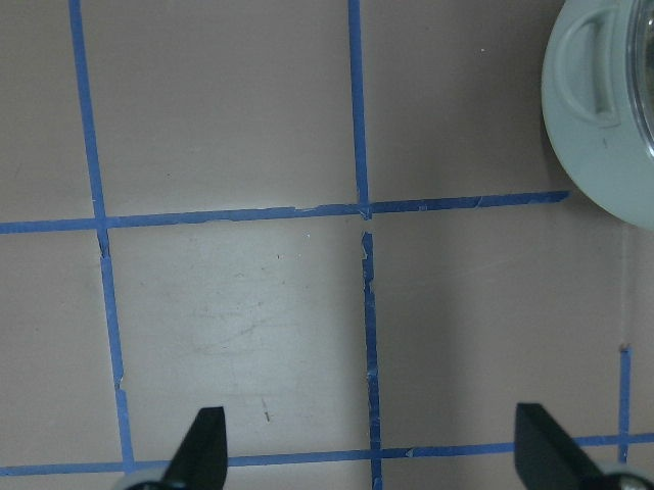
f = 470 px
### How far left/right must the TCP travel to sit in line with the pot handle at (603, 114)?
Just about 179 millimetres right.

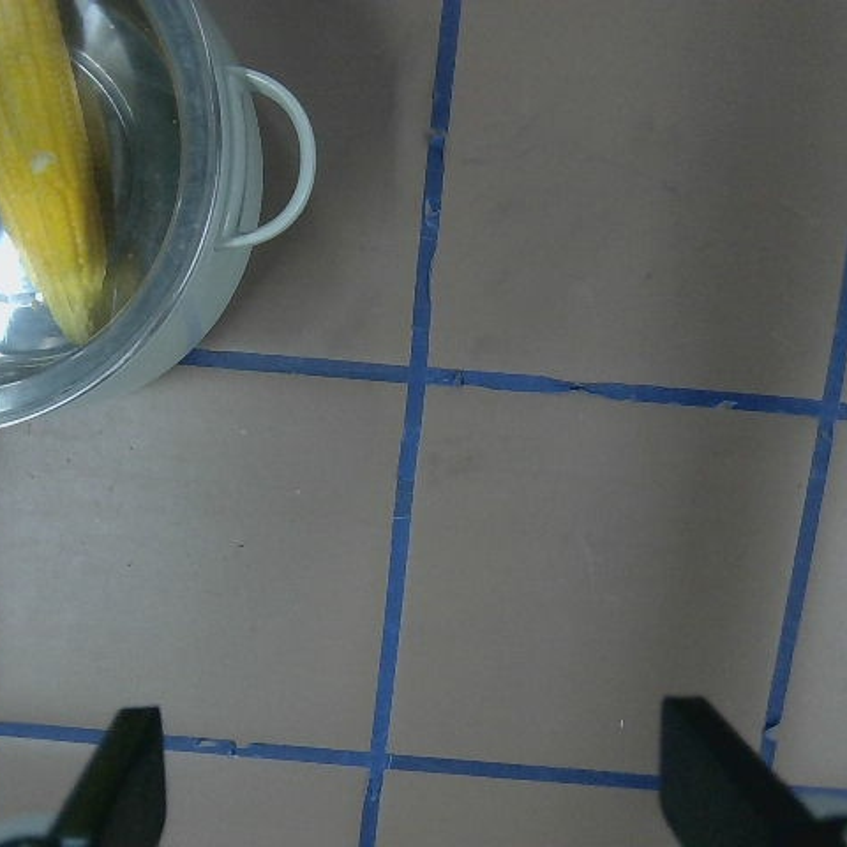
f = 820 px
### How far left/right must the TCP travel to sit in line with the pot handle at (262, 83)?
Just about 46 millimetres left.

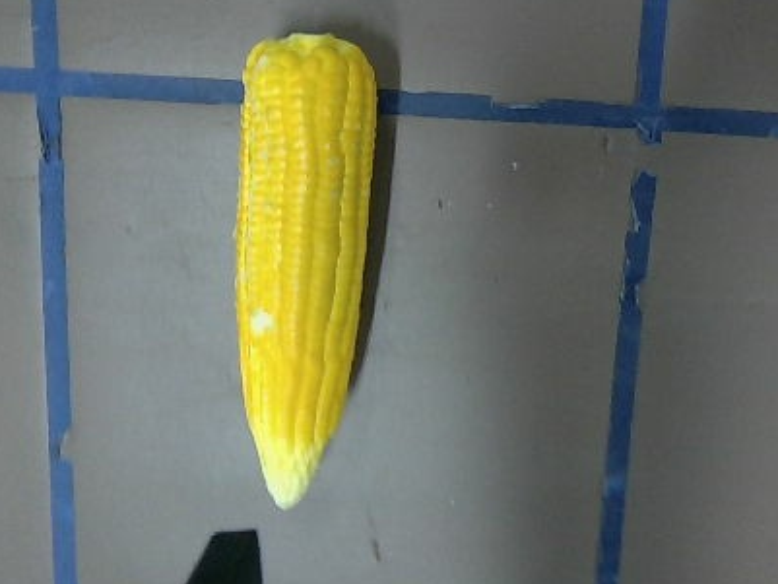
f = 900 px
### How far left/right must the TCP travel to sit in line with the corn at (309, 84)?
Just about 65 millimetres left.

